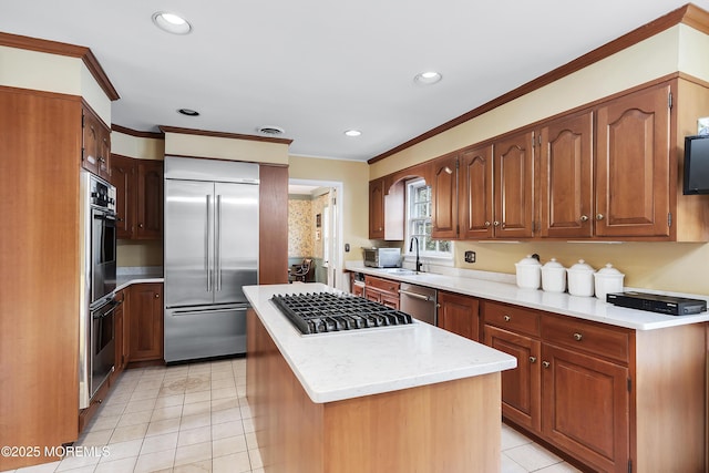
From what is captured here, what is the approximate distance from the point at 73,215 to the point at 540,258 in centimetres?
329

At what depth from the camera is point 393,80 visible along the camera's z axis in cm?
270

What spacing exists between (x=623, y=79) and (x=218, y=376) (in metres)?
3.93

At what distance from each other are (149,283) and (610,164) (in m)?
4.10

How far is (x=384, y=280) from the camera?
4.13m

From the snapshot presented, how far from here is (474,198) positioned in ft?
10.8

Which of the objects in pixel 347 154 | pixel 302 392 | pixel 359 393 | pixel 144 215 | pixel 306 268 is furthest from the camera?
pixel 306 268

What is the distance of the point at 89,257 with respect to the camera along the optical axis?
2.35 meters

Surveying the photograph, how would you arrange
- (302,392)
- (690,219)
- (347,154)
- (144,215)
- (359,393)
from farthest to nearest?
(347,154)
(144,215)
(690,219)
(302,392)
(359,393)

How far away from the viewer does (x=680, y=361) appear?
186 centimetres

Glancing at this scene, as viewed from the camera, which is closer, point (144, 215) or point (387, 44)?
point (387, 44)

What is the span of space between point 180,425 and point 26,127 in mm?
2144

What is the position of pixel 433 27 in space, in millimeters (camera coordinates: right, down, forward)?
(436, -1153, 2018)

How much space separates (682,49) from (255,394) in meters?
3.15

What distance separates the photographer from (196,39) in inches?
85.3

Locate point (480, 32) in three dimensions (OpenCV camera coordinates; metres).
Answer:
(0.71, -1.15, 2.06)

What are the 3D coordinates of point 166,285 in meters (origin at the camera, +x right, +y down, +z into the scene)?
(-1.94, 0.50, 3.78)

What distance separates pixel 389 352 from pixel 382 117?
2.72 meters

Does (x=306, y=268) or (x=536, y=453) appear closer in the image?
(x=536, y=453)

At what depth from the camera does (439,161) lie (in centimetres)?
380

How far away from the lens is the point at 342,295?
236cm

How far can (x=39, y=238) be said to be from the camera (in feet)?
7.15

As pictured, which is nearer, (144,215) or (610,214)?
(610,214)
